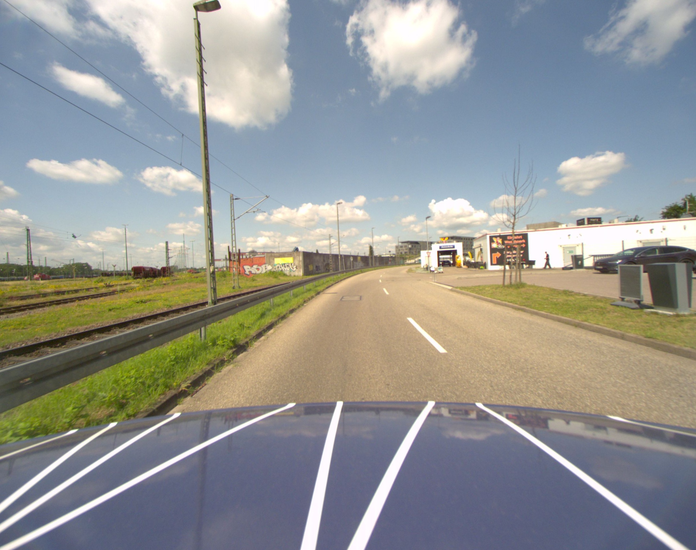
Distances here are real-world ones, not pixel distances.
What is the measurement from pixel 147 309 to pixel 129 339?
585 cm

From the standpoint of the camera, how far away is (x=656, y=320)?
6.43 meters

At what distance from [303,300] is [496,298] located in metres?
7.84

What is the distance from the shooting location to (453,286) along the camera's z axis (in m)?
18.0

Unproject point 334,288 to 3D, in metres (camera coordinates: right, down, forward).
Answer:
(-0.96, 0.89, 18.61)

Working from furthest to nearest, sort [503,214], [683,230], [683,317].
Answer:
[683,230]
[503,214]
[683,317]

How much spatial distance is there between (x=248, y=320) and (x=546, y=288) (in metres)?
14.5

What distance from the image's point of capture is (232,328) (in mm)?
6846

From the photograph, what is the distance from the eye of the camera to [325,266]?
5492cm

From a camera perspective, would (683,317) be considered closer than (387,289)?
Yes

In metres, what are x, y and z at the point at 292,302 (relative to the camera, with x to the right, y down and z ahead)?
(-2.08, 1.03, 10.09)

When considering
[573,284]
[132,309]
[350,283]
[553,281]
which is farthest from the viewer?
[350,283]

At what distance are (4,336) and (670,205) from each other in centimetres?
8952

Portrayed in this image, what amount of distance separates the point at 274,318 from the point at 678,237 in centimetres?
4054

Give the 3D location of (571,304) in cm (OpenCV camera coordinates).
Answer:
(738, 96, 922)

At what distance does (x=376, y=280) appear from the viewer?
26197 mm

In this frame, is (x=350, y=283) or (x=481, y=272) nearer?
(x=350, y=283)

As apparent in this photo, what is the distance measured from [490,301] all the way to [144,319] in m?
13.5

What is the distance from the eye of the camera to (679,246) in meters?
27.8

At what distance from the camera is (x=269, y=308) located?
893cm

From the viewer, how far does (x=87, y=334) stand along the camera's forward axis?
835cm

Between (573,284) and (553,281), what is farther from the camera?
(553,281)

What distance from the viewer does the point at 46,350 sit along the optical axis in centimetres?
652
